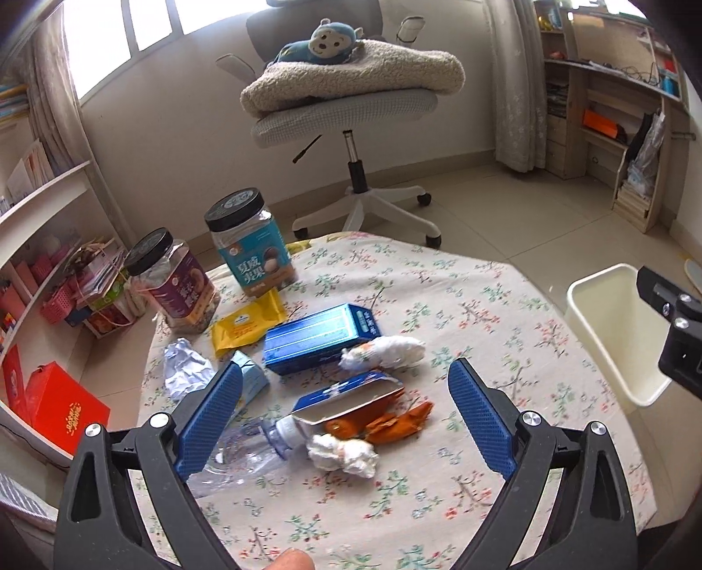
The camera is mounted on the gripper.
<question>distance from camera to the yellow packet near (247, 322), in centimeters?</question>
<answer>The depth of the yellow packet near (247, 322) is 37.3 centimeters.</answer>
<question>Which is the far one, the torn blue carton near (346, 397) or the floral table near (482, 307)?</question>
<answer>For the torn blue carton near (346, 397) versus the floral table near (482, 307), the deeper object is the floral table.</answer>
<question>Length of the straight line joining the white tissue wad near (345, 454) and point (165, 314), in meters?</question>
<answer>distance from the white tissue wad near (345, 454) to point (165, 314) is roughly 0.361 meters</answer>
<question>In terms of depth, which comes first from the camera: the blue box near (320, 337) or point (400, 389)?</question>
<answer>Between point (400, 389) and the blue box near (320, 337), the nearer to the camera turns out to be point (400, 389).</answer>
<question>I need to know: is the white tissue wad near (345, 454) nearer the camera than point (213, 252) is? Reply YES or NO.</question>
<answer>YES</answer>
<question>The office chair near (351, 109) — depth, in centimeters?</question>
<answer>The office chair near (351, 109) sits 50.6 centimeters from the camera.</answer>
